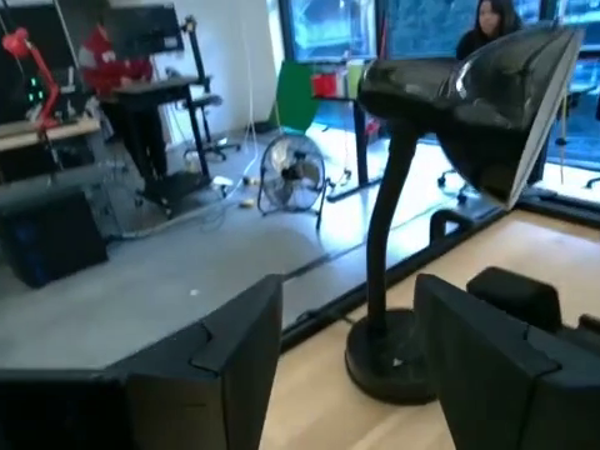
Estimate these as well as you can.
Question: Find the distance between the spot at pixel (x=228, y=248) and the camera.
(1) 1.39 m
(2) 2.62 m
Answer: 2

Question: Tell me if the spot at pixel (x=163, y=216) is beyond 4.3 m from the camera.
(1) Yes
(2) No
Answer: 2

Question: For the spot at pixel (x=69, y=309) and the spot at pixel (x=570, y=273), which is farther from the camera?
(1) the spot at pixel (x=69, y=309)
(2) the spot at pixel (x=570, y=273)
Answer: 1

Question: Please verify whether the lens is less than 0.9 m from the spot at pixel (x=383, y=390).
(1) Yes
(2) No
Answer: 1

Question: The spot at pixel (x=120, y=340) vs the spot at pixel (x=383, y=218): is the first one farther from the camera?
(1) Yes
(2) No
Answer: 1

